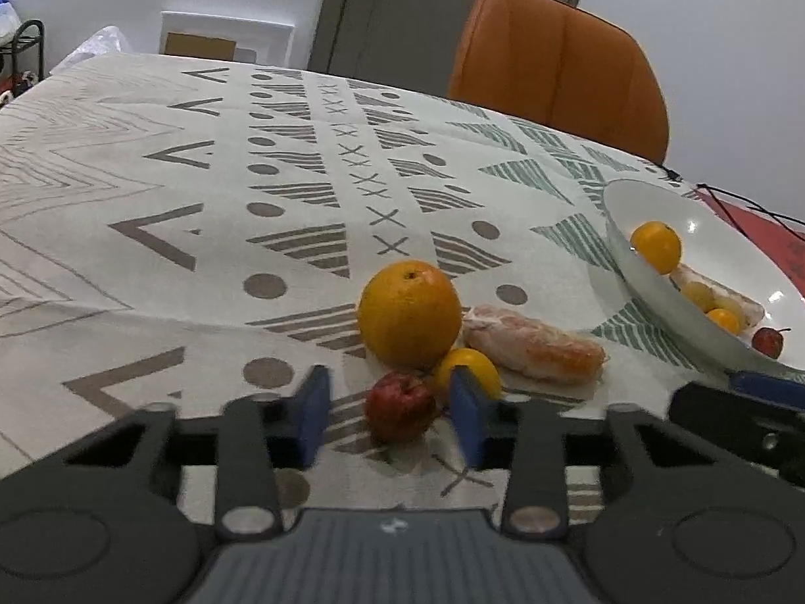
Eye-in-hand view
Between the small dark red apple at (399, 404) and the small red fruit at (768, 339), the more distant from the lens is the small red fruit.
